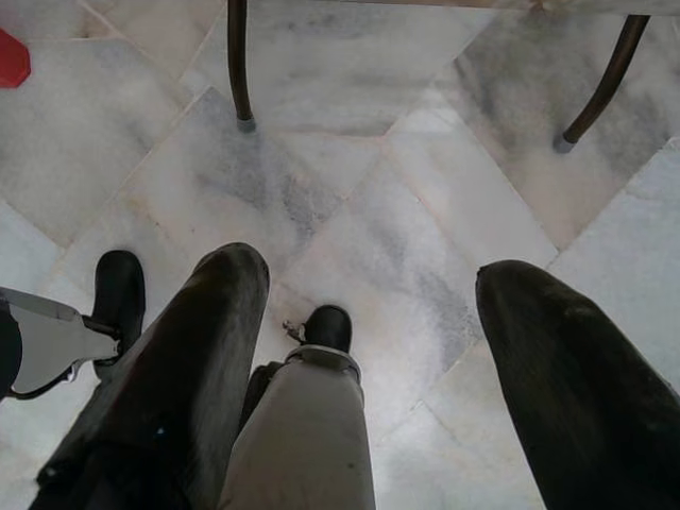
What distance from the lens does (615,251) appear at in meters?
0.615

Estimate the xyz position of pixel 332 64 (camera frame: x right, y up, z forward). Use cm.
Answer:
(-0.9, 27.0, 62.3)

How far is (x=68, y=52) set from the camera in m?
0.631

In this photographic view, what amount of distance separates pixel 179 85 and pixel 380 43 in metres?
0.302

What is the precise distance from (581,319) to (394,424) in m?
0.609

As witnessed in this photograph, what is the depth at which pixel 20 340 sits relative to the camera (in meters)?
0.376

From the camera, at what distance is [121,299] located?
587 mm

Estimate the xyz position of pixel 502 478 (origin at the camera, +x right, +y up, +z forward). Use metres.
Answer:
(0.239, -0.334, 0.620)

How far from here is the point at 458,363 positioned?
2.040ft

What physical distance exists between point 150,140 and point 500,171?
514 millimetres

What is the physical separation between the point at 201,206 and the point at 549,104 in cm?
52.9

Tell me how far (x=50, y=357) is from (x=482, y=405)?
1.788 ft

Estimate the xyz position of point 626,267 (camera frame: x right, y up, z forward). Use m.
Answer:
(0.417, -0.026, 0.615)

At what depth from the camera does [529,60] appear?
61.9cm

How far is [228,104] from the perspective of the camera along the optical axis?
2.050 ft

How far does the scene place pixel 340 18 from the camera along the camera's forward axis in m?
0.622

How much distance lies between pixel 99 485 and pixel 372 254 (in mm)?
568

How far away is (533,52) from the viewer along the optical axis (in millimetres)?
619
